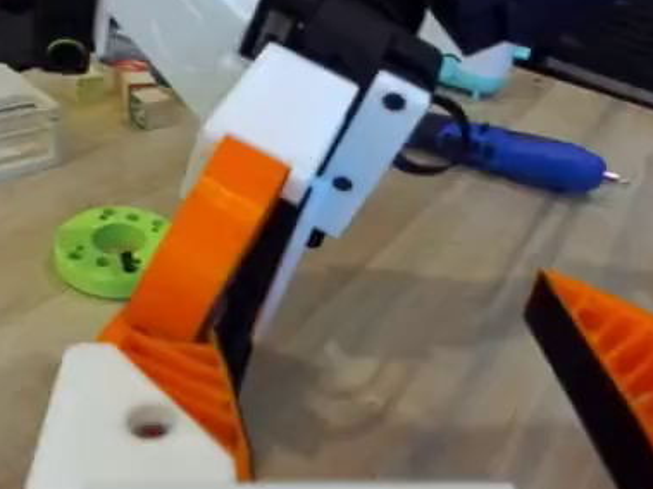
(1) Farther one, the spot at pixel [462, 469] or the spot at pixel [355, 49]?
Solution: The spot at pixel [462, 469]
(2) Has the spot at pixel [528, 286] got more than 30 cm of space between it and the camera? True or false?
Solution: True
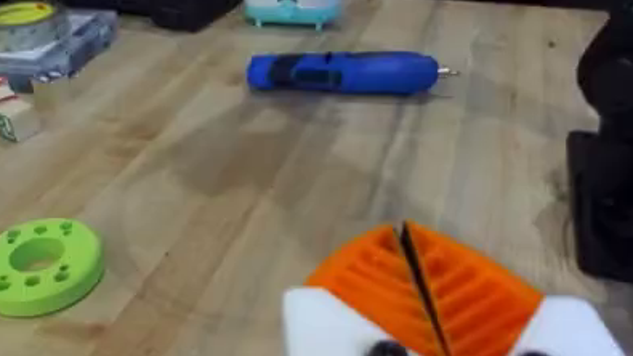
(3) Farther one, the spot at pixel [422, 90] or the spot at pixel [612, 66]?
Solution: The spot at pixel [422, 90]
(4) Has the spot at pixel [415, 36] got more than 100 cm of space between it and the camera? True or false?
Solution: False
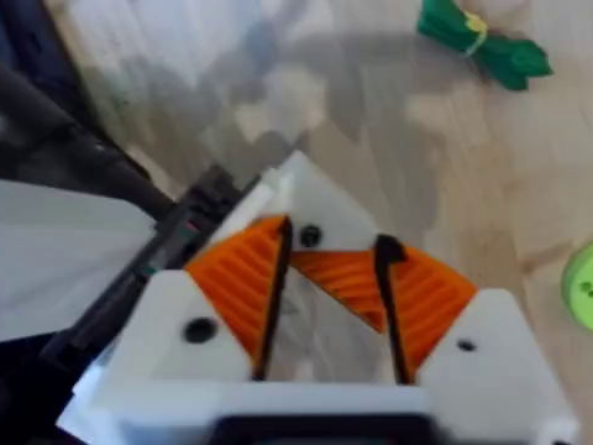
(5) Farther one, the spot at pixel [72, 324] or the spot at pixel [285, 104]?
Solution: The spot at pixel [285, 104]
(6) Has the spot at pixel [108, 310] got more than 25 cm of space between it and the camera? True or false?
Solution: False
